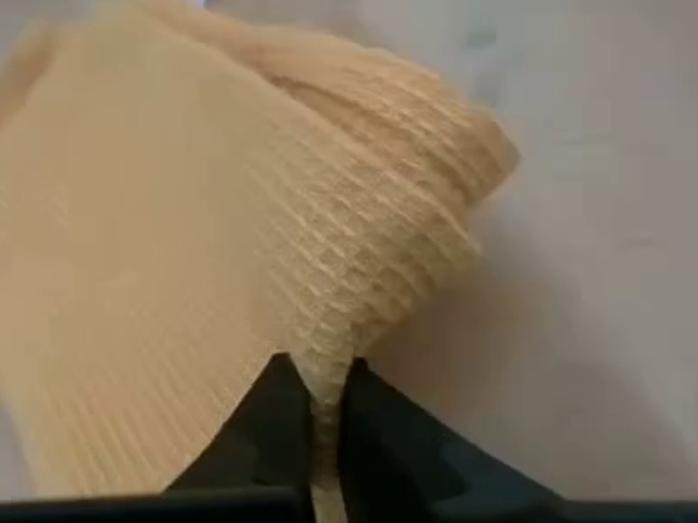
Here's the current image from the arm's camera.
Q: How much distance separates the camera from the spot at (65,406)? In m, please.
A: 0.138 metres
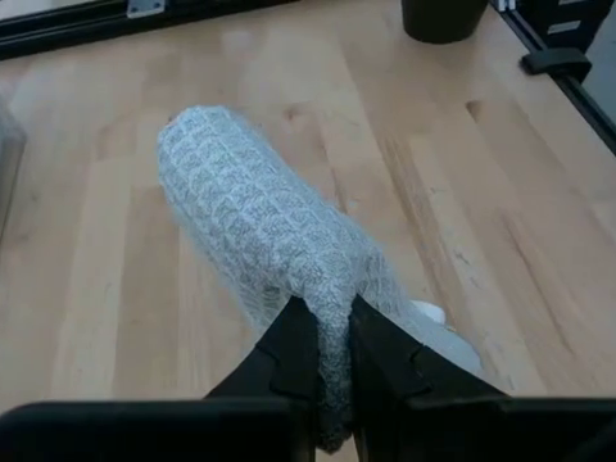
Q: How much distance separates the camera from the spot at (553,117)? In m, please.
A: 0.390 metres
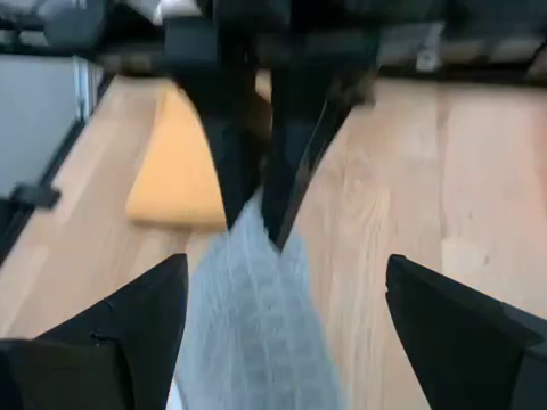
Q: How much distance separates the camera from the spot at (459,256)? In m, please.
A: 0.341 metres
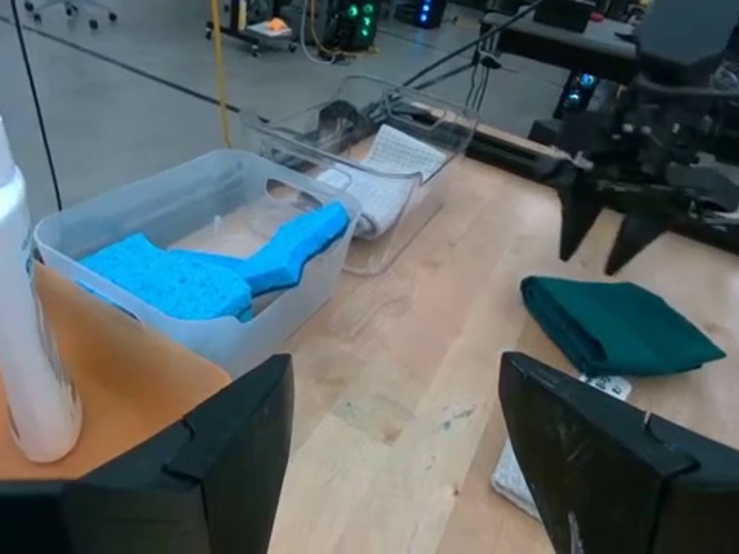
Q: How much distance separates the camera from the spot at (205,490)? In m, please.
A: 0.058 metres
